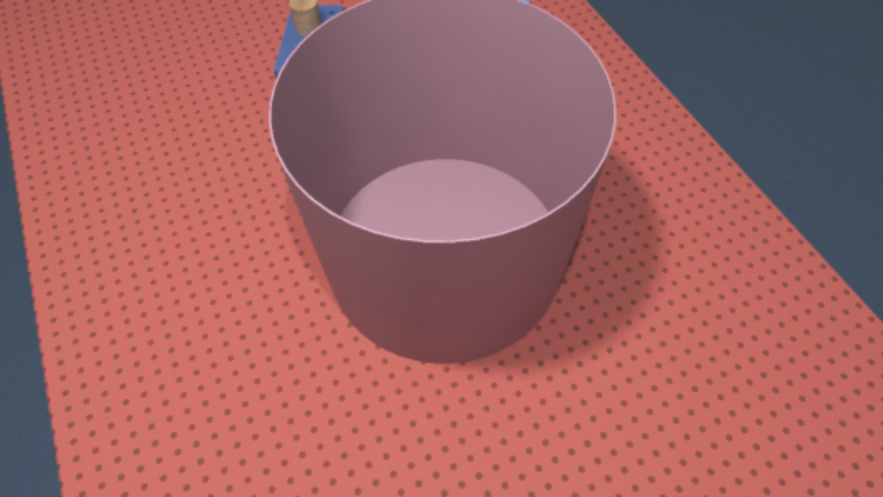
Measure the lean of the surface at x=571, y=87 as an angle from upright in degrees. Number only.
1
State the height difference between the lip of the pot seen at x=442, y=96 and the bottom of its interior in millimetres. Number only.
155
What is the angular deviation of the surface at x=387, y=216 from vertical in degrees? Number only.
90
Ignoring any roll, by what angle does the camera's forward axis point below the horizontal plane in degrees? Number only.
58
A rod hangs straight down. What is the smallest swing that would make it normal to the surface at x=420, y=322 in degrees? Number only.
88
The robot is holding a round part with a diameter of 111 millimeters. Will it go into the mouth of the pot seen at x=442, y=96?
yes
